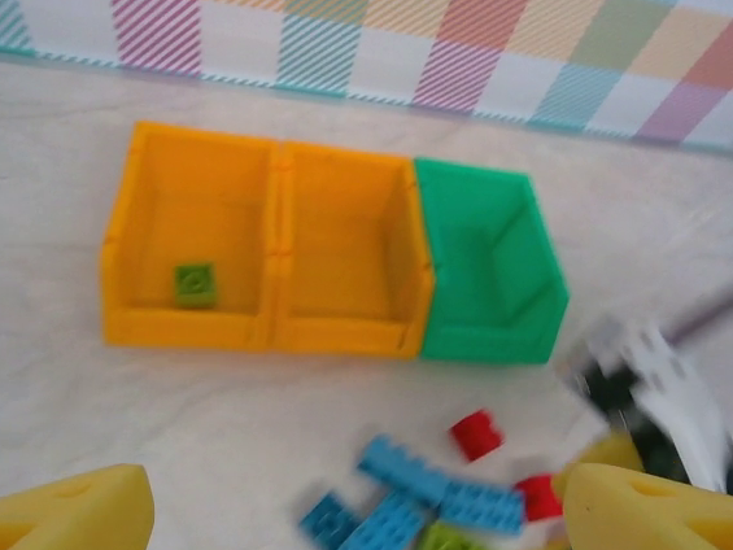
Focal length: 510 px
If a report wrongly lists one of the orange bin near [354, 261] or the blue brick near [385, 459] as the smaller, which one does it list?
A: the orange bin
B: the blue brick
A
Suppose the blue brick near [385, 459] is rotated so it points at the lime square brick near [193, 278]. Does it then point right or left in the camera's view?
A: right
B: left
B
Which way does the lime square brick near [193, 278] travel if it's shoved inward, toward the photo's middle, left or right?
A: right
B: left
A
